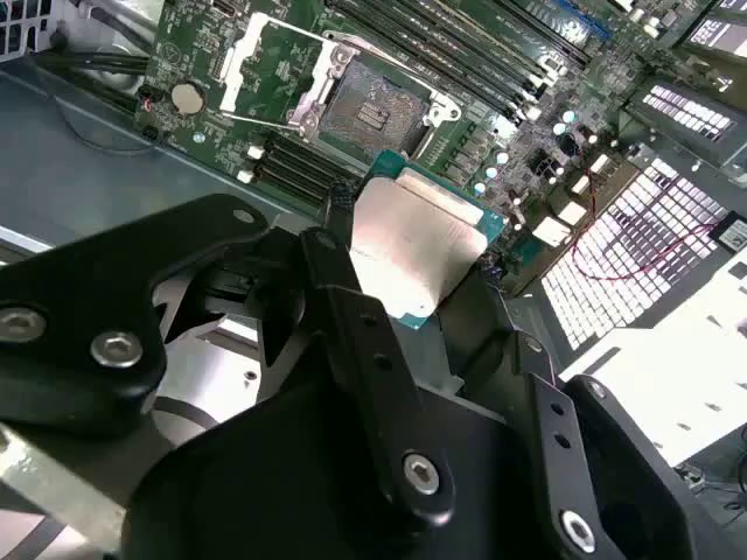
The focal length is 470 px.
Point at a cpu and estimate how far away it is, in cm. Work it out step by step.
Location: (414, 249)
Edge pixels: (353, 207), (464, 277)
Apparent size = √((464 − 353)² + (277 − 207)²) = 131 px
Actual size ≈ 4.3 cm
Depth = focal length × actual size / apparent size = 470 × 4.3 / 131 = 15.4 cm
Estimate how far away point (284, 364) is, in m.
0.096
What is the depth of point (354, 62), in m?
0.291
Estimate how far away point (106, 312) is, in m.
0.065
